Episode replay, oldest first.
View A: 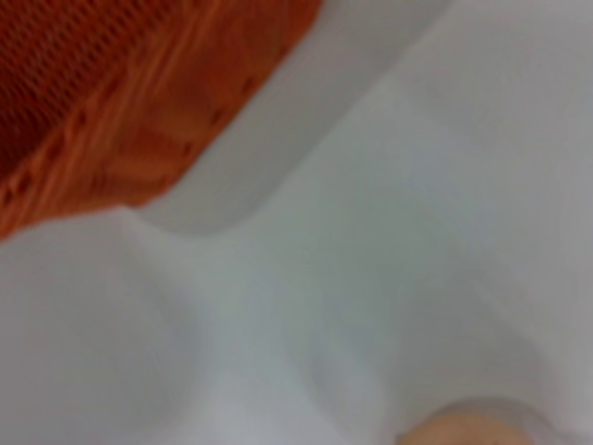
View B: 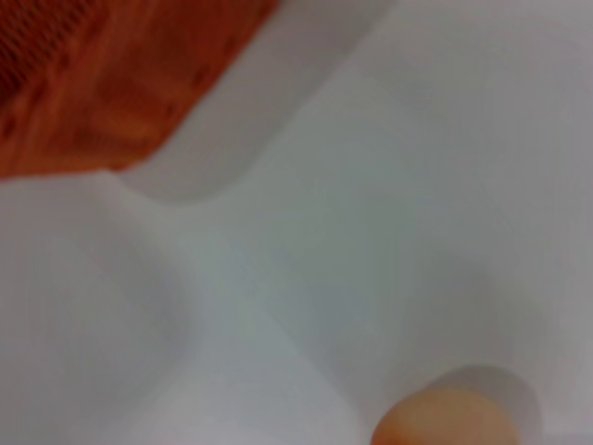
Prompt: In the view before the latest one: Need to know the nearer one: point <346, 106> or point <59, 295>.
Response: Point <346, 106>.

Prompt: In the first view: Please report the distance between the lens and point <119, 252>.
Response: It's 347 millimetres away.

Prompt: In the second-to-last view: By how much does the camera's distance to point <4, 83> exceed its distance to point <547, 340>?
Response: 93 millimetres more distance.

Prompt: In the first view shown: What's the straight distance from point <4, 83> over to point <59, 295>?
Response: ~144 millimetres

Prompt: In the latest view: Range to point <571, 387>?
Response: 275 millimetres, roughly.

